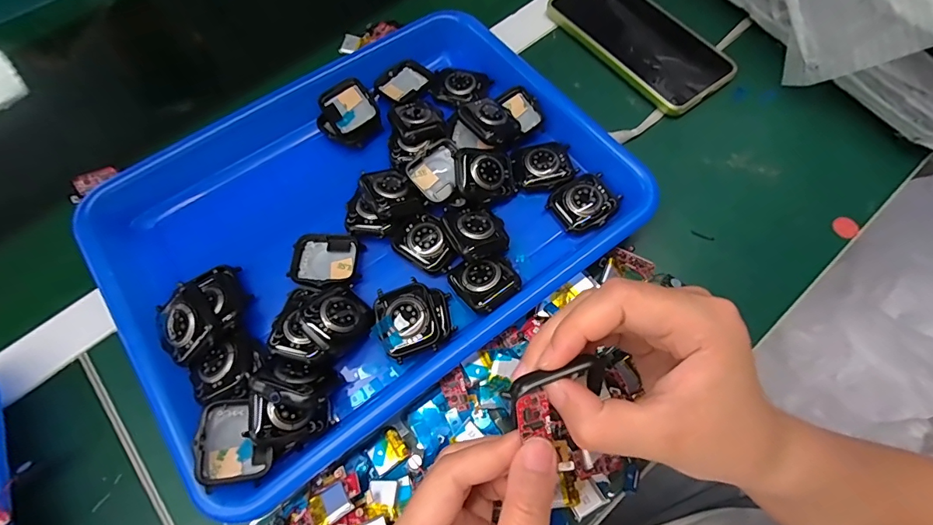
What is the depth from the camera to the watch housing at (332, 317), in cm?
26.0
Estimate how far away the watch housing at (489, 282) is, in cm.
27.4
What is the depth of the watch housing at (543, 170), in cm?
31.4
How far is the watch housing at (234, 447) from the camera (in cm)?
23.1
